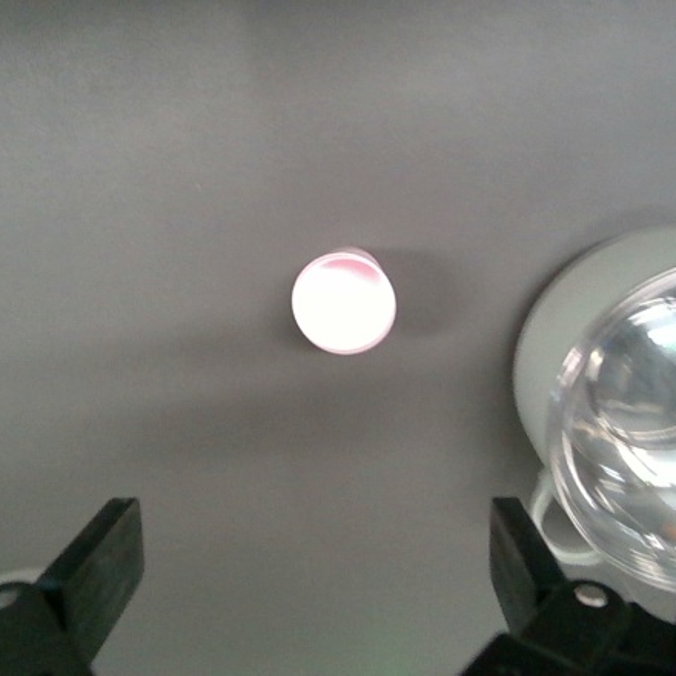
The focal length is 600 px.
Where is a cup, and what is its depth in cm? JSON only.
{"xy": [343, 304], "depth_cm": 45.0}
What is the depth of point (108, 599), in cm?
13.1
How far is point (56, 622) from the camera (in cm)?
10.3
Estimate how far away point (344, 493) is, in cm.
58.2
